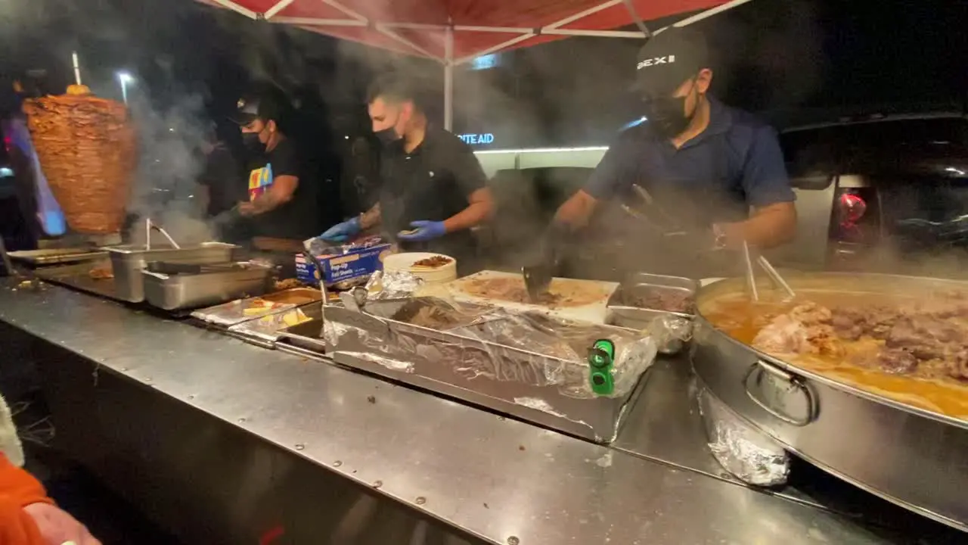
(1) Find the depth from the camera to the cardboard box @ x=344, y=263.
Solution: It's roughly 1.55 m from the lens.
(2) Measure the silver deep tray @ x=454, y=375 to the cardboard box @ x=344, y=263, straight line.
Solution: roughly 0.67 m
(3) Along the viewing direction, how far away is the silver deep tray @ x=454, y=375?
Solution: I'd estimate 1.00 m.
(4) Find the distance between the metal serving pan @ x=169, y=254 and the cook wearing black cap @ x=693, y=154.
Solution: 1.42 m or so.
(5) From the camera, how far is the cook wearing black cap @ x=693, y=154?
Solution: About 1.65 m from the camera.
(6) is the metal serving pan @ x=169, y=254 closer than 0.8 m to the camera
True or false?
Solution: False
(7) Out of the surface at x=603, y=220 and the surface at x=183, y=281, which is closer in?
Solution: That would be the surface at x=183, y=281.
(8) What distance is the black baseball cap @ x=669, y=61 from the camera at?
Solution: Roughly 1.54 m from the viewpoint.
